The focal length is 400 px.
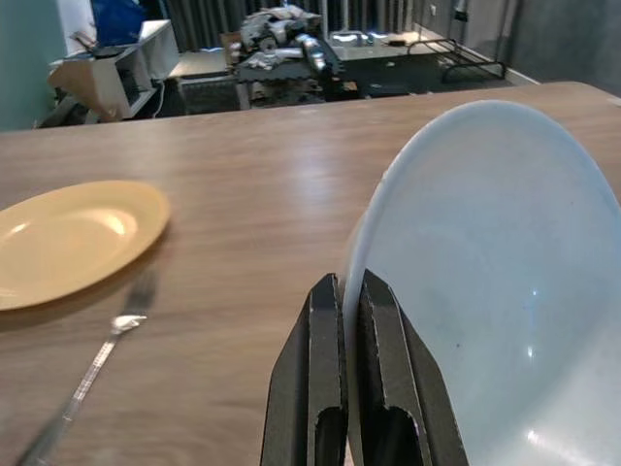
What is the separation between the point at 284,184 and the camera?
0.432m

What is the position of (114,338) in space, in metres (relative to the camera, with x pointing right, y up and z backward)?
(-0.134, -0.072, -0.265)

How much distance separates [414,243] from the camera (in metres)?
0.134

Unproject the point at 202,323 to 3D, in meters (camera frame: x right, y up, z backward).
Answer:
(-0.076, -0.064, -0.272)

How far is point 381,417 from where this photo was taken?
6.6cm

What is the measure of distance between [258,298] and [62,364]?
0.131m

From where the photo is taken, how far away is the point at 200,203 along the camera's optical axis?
15.99 inches

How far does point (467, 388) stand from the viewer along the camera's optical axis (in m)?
0.142

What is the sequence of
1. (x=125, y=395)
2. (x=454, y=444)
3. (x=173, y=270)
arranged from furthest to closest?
(x=173, y=270) > (x=125, y=395) > (x=454, y=444)

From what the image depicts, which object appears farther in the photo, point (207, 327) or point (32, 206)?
point (32, 206)

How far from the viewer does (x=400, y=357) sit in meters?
0.073

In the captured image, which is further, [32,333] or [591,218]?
[32,333]

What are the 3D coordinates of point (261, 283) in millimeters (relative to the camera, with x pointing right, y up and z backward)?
(-40, -40, -303)

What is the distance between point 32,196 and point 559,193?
0.507 metres

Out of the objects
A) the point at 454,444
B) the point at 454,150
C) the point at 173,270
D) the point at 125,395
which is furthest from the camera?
the point at 173,270

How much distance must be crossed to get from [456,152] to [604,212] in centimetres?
6.8

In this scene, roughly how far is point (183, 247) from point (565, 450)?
0.293 meters

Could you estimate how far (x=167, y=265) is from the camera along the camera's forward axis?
1.059 ft

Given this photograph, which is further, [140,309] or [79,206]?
[79,206]

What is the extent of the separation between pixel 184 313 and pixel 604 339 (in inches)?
9.46

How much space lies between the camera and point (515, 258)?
0.154 meters

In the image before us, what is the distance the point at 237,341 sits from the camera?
0.845 feet

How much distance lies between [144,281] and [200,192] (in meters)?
0.143
